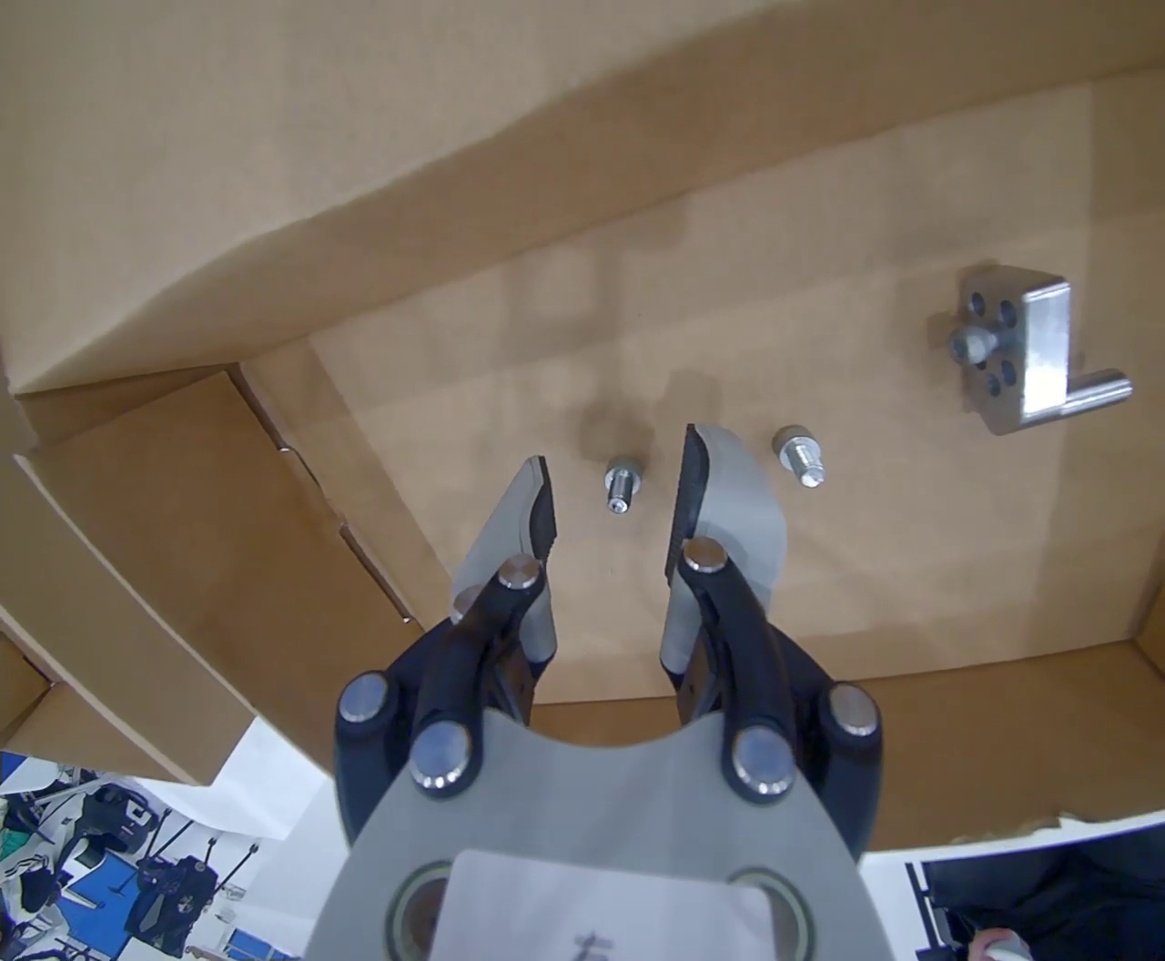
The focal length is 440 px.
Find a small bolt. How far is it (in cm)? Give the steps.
Position in the image: (623, 485)
Endpoints: (619, 513), (625, 457)
Size in the image = sqrt((625 - 619)^2 + (513 - 457)^2) = 56 px
Real size ≈ 1.9 cm
Depth = focal length * real size / size in the image = 440 * 1.9 / 56 = 14.9 cm
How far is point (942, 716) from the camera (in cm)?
16.5
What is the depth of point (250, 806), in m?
0.376
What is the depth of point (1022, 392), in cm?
10.6
